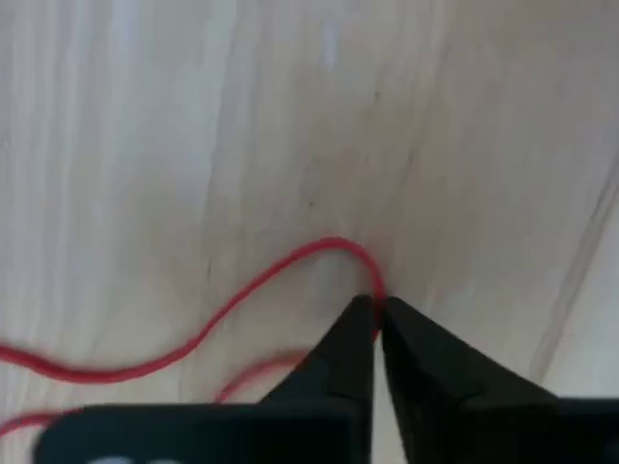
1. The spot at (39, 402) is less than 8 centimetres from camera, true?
no
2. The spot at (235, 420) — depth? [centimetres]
3 centimetres
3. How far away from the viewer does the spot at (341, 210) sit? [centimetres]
10 centimetres
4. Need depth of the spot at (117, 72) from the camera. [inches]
4 inches
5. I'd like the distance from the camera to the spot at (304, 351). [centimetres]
11 centimetres
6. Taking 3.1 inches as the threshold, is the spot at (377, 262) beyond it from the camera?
yes
